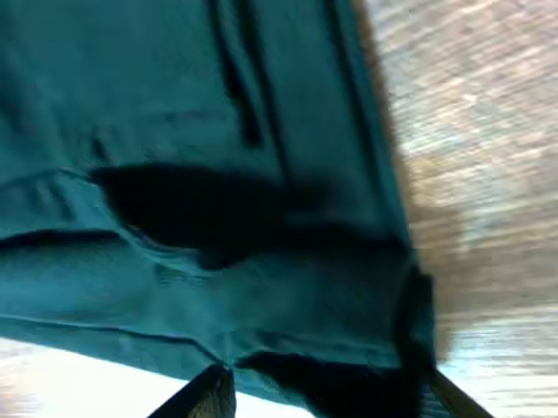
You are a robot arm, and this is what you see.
TCP to the cloth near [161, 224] along tool axis:
0.6 inches
Hand cam up/down from the tool axis for the cloth:
up
the cloth horizontal side vs hand:
left
